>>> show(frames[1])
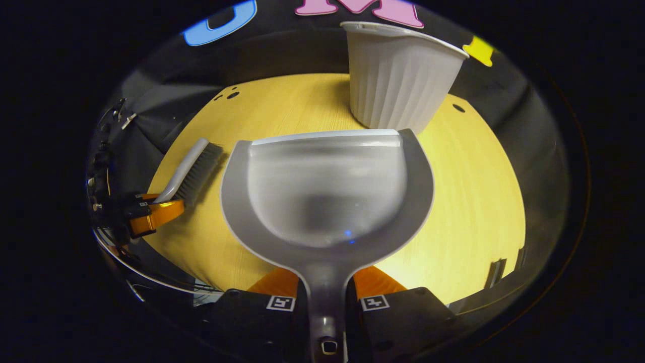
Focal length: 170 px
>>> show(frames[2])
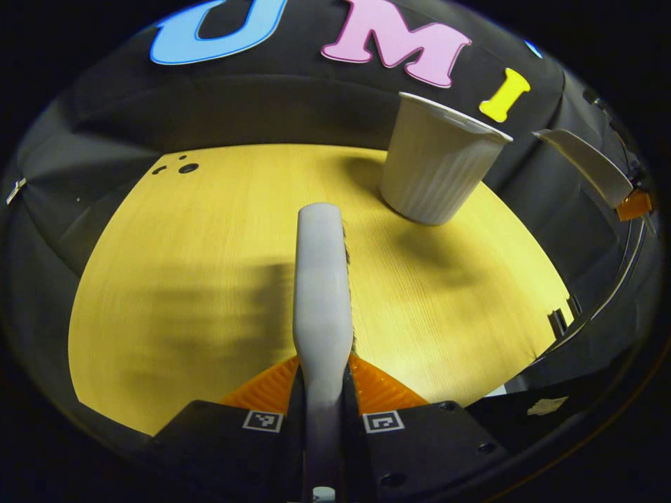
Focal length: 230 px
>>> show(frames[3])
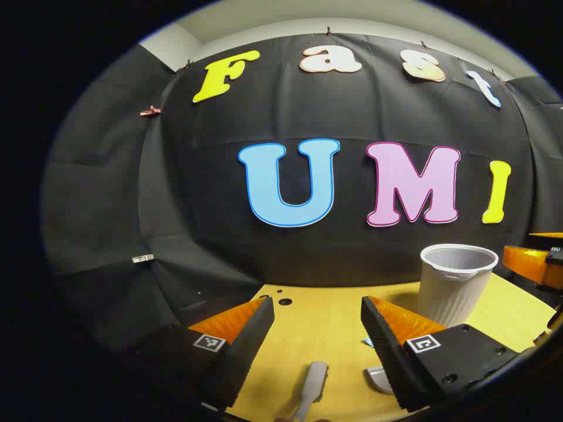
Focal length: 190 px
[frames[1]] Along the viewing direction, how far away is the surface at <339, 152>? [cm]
Looks like 17.7 centimetres.

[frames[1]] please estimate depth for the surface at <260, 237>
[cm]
Estimated at 13.6 centimetres.

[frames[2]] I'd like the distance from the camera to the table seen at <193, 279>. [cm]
25.9 centimetres or so.

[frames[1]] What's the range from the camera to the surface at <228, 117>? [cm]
Somewhere near 40.0 centimetres.

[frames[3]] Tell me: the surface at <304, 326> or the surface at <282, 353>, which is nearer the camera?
The surface at <282, 353> is closer.

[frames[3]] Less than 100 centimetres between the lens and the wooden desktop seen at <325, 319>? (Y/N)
Y

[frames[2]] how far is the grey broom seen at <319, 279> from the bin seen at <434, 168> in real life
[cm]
Roughly 31.7 centimetres in a straight line.

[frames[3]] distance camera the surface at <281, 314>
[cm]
55.1 centimetres or so.

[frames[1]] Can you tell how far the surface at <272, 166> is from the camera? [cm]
I'd estimate 18.3 centimetres.

